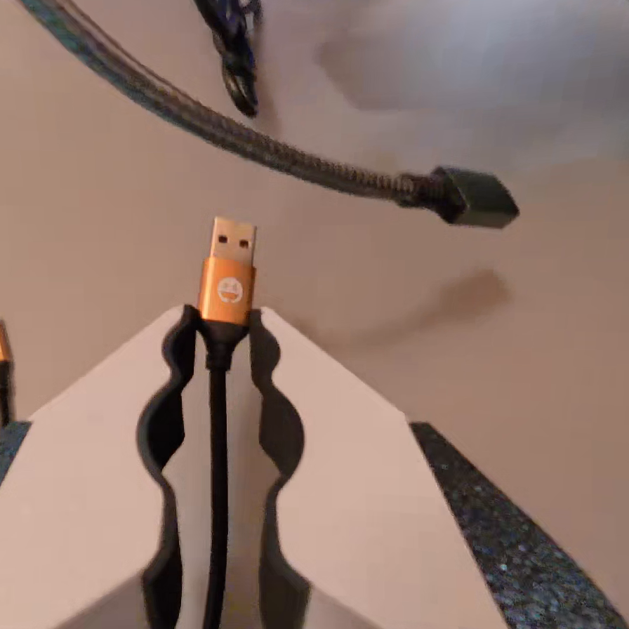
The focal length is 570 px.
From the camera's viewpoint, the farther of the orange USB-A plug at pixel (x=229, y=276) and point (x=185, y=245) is point (x=185, y=245).
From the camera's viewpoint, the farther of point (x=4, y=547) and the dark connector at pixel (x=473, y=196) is the dark connector at pixel (x=473, y=196).
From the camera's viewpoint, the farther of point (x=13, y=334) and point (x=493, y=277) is point (x=493, y=277).
